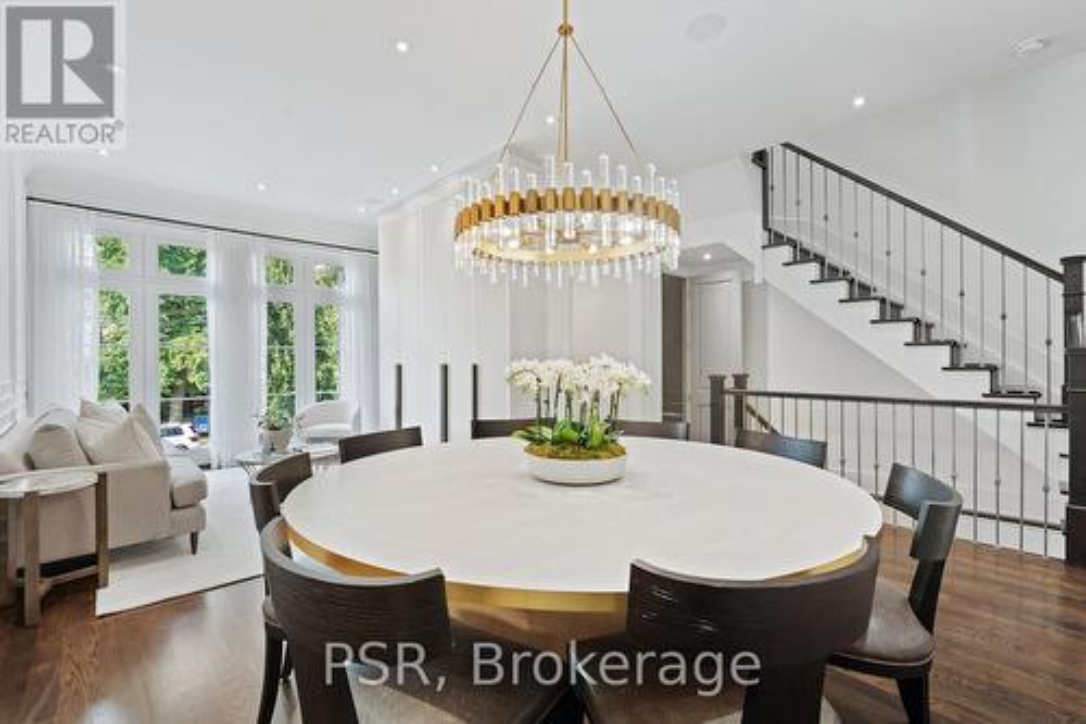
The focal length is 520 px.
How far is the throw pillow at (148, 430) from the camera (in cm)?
346.0
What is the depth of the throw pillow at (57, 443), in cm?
282.8
